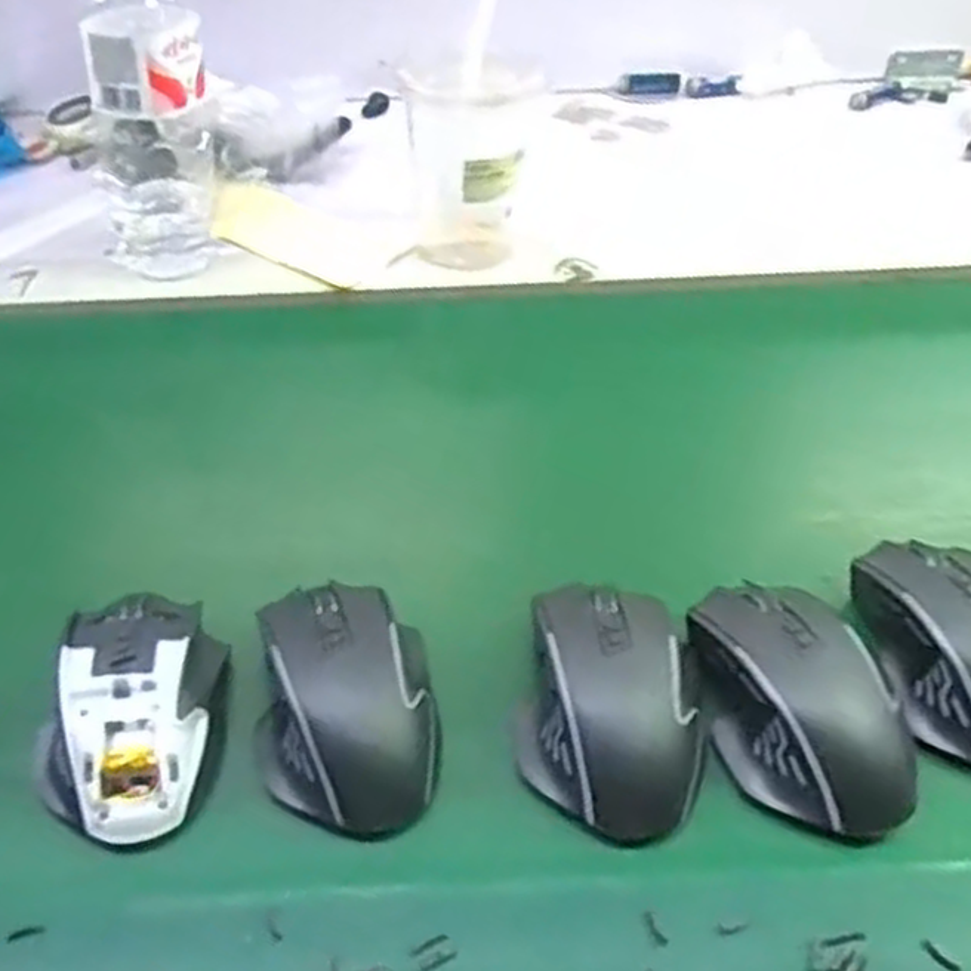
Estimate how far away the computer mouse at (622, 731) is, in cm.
45.6
